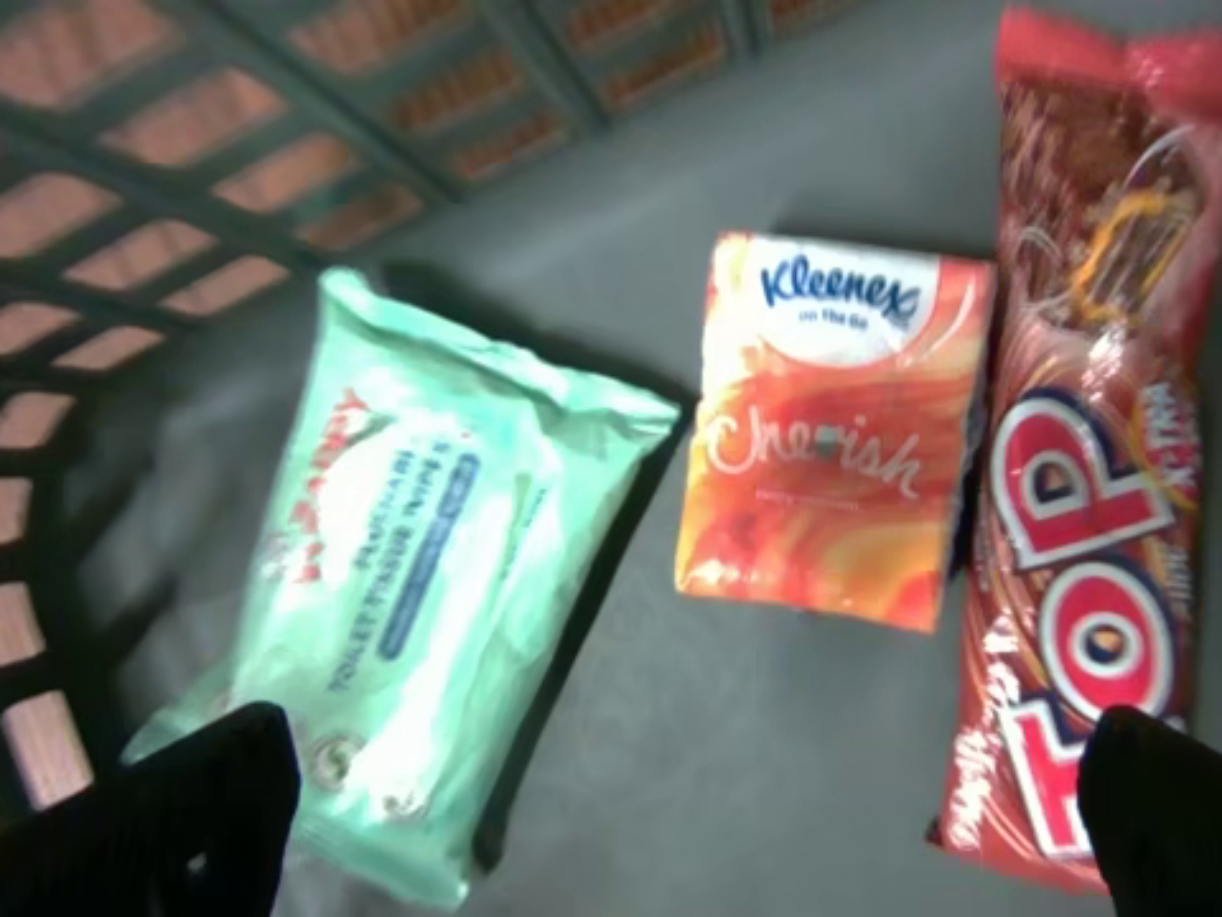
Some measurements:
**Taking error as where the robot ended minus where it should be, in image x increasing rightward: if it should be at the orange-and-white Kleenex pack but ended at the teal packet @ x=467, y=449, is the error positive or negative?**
Negative

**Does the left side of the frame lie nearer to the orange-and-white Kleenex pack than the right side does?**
No

